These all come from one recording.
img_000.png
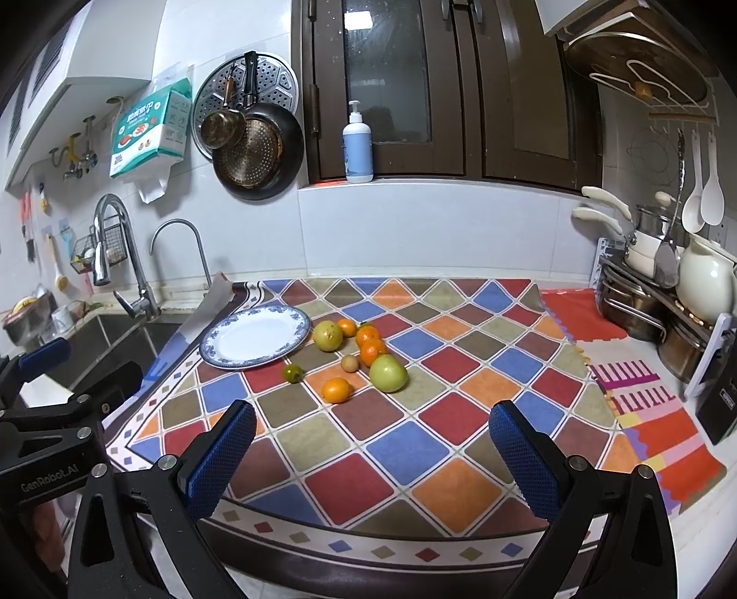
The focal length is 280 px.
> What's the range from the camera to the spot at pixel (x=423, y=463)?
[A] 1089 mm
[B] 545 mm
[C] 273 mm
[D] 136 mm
[C]
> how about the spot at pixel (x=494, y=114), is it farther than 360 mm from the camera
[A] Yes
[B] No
[A]
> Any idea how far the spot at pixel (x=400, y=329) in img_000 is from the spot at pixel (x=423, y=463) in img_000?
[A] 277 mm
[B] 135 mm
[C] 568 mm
[A]
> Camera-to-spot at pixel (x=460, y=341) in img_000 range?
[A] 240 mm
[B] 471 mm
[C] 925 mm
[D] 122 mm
[B]
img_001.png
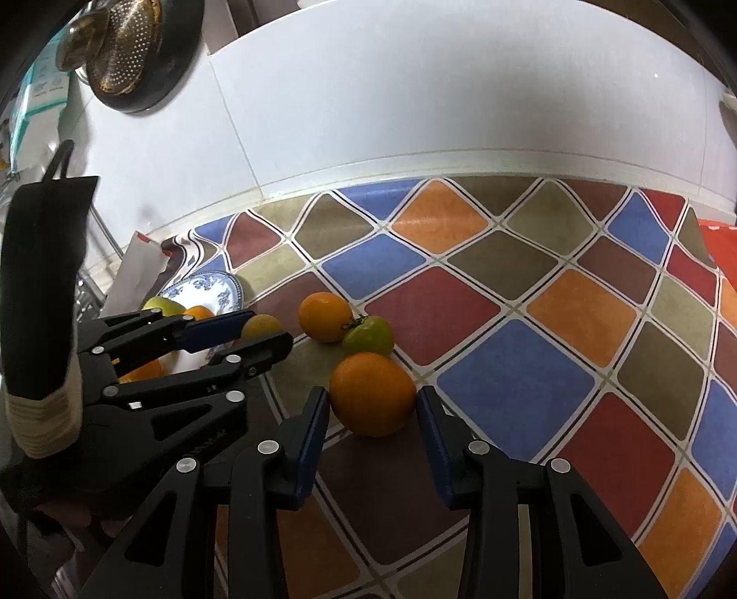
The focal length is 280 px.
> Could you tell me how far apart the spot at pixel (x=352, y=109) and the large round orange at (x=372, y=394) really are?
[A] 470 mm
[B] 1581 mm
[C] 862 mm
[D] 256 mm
[D]
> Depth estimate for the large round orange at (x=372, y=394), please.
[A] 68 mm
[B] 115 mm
[B]
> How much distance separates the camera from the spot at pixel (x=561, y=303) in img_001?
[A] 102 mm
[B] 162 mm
[B]
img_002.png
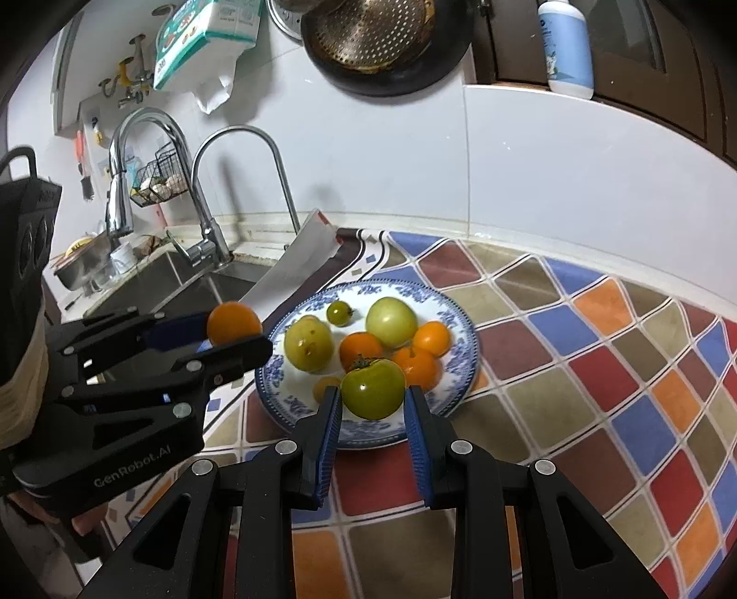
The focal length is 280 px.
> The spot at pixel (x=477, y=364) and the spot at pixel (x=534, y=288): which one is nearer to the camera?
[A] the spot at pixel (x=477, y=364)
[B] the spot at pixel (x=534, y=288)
[A]
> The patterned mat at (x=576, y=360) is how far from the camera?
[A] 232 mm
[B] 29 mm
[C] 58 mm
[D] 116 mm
[A]
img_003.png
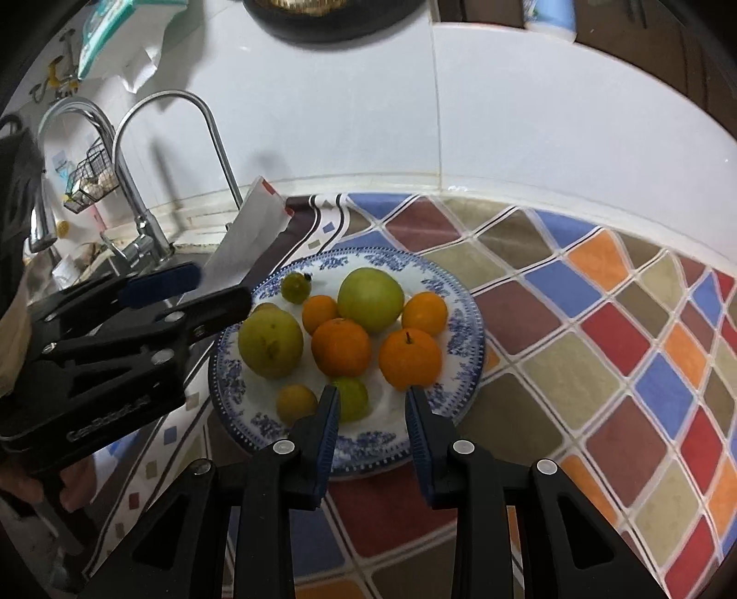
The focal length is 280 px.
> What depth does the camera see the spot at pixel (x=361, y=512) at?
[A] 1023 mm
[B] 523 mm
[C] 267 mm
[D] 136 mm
[D]
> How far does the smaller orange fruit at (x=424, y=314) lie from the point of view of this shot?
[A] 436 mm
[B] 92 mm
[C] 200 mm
[C]
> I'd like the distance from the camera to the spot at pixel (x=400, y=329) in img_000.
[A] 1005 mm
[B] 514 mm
[B]
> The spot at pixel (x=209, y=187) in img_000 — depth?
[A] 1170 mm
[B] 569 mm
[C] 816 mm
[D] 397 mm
[B]
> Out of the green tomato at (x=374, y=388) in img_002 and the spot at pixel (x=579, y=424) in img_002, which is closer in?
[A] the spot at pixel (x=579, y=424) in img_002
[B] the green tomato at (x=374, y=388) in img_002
[B]
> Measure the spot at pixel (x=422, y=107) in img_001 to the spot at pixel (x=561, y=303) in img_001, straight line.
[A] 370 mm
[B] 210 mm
[B]
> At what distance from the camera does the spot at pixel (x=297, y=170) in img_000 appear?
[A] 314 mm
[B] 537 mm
[B]
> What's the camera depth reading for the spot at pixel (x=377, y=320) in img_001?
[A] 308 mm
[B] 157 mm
[B]
